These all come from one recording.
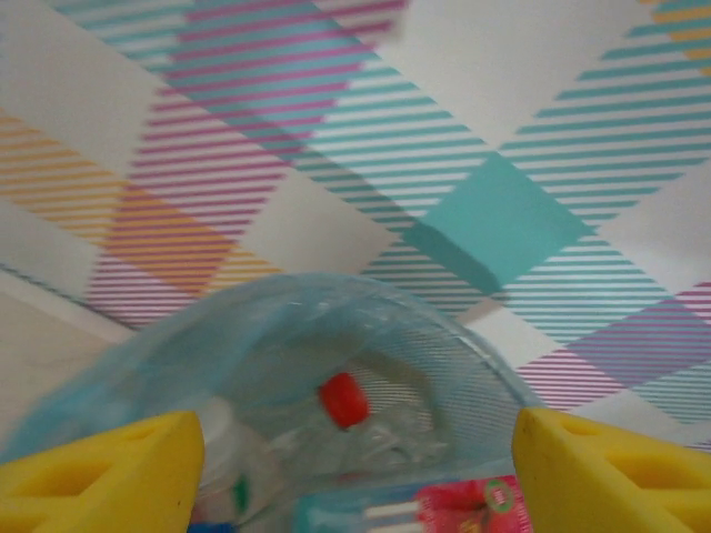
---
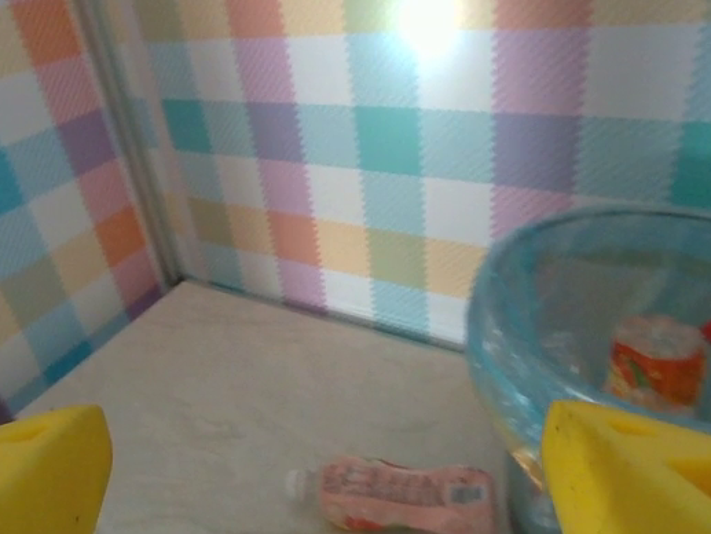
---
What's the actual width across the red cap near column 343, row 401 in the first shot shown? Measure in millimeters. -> 25 millimetres
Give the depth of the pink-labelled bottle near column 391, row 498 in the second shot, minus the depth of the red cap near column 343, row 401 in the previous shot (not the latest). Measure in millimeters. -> 265 millimetres
